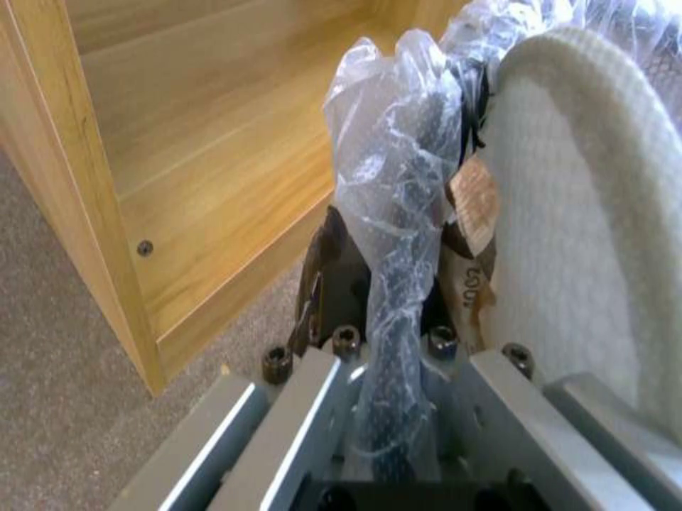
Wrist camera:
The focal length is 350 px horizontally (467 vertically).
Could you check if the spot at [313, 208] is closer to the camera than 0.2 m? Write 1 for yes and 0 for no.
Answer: 0
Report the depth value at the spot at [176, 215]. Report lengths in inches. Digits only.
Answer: 14.1
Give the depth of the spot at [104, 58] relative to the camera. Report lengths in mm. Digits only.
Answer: 417
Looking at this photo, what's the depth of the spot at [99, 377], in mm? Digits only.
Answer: 359
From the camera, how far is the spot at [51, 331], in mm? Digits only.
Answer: 364
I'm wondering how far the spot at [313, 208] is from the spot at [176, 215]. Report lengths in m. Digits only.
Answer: 0.152
